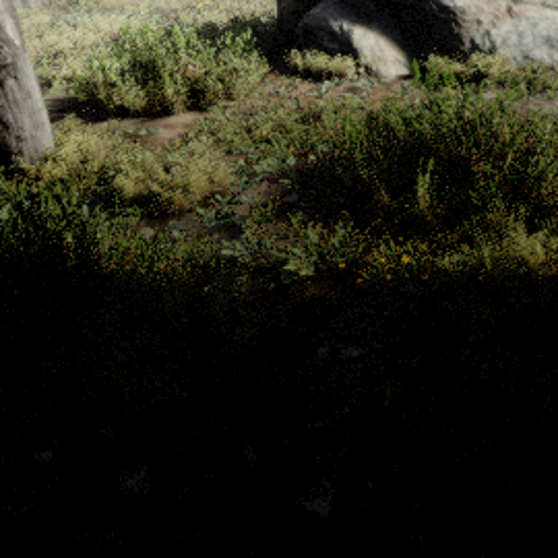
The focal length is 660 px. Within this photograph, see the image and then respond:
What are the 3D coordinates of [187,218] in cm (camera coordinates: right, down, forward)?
(-54, -39, 424)

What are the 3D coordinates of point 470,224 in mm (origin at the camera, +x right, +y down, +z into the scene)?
(1075, -291, 3645)

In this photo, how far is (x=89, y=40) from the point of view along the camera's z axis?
9257 mm

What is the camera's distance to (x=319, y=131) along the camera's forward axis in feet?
16.6

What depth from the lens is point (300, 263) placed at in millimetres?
3383

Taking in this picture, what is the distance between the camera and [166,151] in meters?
5.08

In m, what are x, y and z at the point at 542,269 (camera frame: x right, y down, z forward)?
(1.23, -0.02, 2.99)

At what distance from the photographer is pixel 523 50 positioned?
20.5 feet

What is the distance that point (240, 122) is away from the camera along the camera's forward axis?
581 centimetres

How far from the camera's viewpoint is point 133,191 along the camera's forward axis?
4.41 meters

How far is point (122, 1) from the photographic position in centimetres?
1324

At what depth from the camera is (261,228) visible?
3.72 meters
